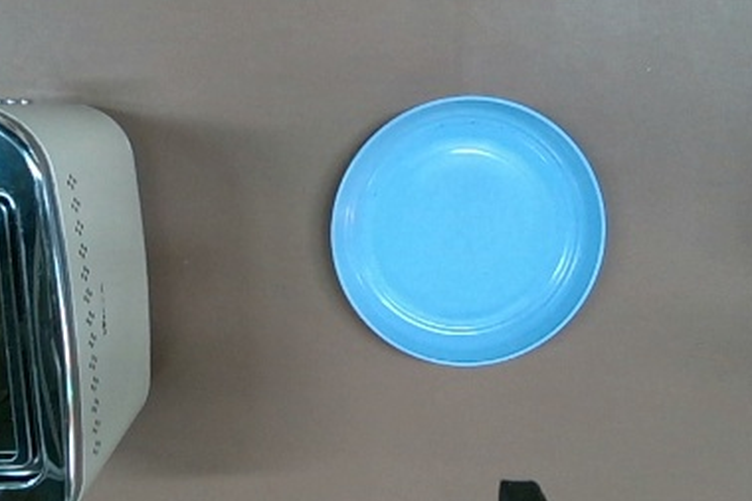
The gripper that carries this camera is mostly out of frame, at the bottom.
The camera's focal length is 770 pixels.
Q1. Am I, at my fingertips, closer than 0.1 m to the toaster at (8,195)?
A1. No.

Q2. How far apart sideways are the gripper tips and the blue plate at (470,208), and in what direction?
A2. 0.117 m right.

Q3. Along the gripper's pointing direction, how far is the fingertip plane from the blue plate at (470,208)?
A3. About 0.410 m.

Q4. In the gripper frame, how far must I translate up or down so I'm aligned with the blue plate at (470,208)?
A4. 0.026 m up.

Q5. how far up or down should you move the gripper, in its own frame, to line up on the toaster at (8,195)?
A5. 0.048 m up.

